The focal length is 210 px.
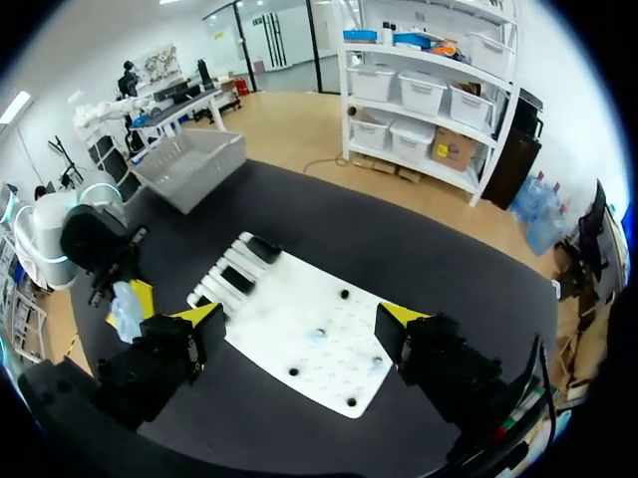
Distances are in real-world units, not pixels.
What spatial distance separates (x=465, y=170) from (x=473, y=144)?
0.829ft

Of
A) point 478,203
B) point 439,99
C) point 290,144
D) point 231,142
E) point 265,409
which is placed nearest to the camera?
point 265,409

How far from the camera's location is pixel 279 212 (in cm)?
38.4

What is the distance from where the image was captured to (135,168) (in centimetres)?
48.1

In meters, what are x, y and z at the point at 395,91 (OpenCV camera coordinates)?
(0.622, -0.995, 1.141)

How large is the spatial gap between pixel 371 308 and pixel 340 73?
147.1 centimetres

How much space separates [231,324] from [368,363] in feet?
0.613

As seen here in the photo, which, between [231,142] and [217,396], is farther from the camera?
[231,142]

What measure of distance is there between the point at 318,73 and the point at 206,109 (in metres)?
2.028

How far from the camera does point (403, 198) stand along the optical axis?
1403mm

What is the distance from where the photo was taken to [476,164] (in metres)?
1.344

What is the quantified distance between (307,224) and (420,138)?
1.282 metres

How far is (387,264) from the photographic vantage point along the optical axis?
293 millimetres

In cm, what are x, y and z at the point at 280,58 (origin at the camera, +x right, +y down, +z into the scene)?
(-47.3, -317.5, 284.1)

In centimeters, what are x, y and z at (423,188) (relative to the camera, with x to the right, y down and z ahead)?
(90.2, -34.0, 143.4)

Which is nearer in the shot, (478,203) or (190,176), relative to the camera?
(190,176)

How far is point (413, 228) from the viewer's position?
0.325 metres

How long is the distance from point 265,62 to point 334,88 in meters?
1.520

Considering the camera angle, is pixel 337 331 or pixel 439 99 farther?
pixel 439 99

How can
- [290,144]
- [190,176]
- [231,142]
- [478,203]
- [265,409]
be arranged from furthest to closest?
[290,144], [478,203], [231,142], [190,176], [265,409]

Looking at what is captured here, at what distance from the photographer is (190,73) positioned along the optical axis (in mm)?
2974

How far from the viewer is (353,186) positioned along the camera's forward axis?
5.018 feet

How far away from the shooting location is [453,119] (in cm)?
96.1
